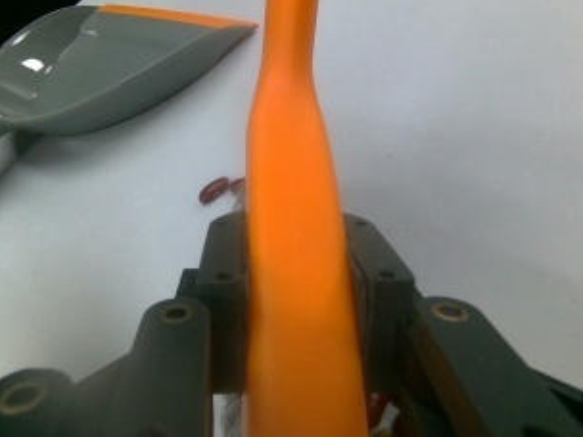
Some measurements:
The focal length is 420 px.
- Camera-to-brush handle at pixel (290, 230) range (inches)?
= 3.3
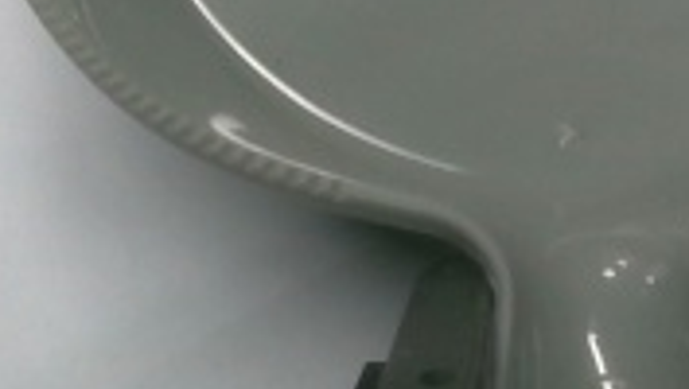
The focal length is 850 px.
- Camera-to-point at (103, 344) range (inches)?
= 5.4
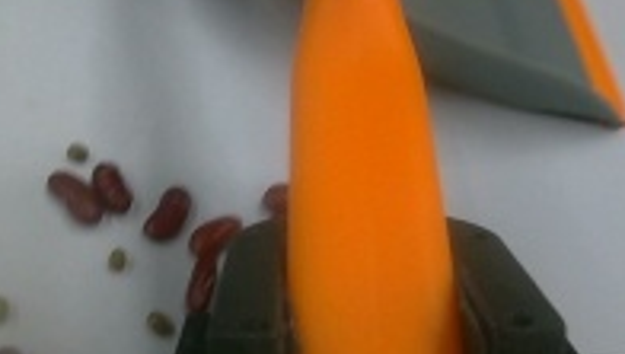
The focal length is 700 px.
- Camera-to-point at (368, 301) range (inches)?
= 3.1
